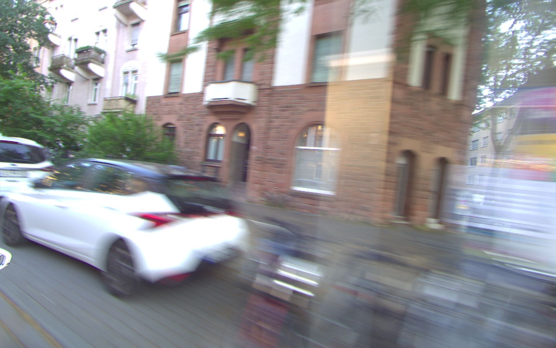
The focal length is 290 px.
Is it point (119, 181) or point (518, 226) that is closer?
point (518, 226)

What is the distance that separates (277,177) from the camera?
12857 mm

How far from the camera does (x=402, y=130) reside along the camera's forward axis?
35.9 feet

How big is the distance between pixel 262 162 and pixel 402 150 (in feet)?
19.6

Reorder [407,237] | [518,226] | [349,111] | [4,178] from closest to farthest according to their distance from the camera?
[349,111], [518,226], [4,178], [407,237]

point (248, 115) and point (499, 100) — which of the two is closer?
point (499, 100)

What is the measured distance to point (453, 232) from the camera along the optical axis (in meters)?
12.4

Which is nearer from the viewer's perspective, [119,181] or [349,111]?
[349,111]

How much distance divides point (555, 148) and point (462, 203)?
7.64 metres

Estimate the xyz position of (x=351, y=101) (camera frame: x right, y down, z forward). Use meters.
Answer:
(0.37, -0.40, 1.47)

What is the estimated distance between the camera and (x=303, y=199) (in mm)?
12141

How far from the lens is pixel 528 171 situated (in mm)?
1374

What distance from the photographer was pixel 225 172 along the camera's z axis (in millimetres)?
14379

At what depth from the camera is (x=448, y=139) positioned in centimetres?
1203

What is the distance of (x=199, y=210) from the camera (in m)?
3.39

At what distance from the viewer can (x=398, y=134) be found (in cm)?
1088

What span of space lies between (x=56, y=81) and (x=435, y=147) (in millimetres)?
24683

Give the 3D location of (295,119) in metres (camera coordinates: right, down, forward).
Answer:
(0.72, -2.63, 12.60)

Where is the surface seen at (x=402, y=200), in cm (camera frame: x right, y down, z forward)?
(516, 74, 1193)

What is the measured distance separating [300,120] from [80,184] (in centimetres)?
975

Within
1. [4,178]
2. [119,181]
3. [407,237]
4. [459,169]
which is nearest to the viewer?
[119,181]

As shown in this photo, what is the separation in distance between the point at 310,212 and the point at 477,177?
43.4 metres

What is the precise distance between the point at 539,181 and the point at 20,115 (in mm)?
16746
